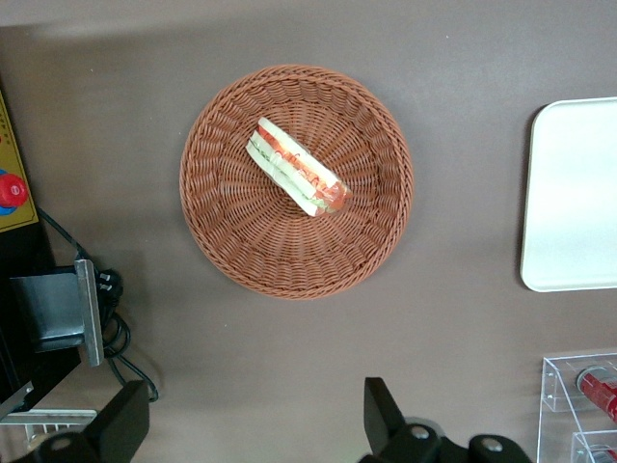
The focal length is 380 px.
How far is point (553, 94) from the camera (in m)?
0.486
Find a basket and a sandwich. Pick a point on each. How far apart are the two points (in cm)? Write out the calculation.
Basket: at (251, 251), depth ≈ 52.3 cm
Sandwich: at (296, 168), depth ≈ 41.2 cm
Gap across the image ≈ 11.7 cm
Depth gap = 52.3 − 41.2 = 11.1 cm
Straight-line distance = √(gap across the image² + depth gap²) = √(11.7² + 11.1²) = 16.1 cm
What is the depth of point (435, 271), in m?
0.548
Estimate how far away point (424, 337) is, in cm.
57.5
